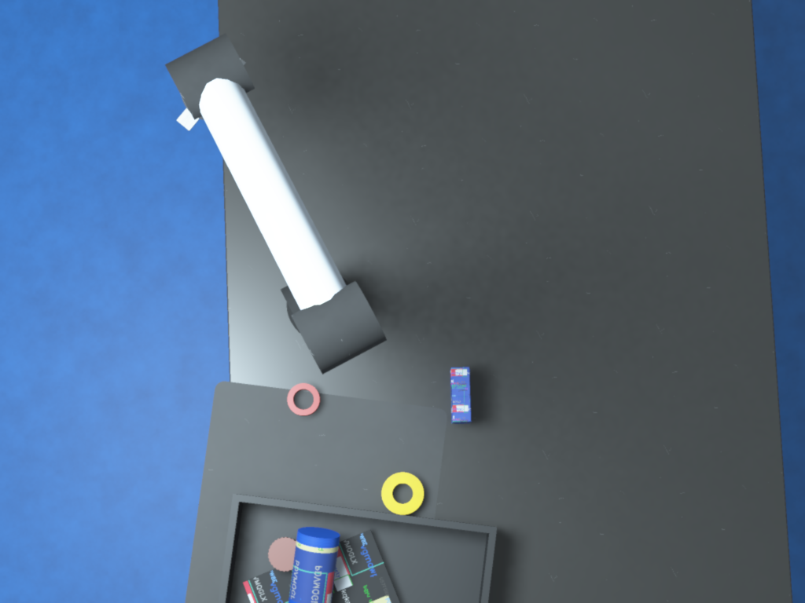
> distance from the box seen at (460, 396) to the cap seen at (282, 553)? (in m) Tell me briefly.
Looks like 0.36 metres.
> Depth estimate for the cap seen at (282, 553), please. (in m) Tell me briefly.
2.65 metres or so.
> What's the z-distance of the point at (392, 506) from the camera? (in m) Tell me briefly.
About 2.68 metres.
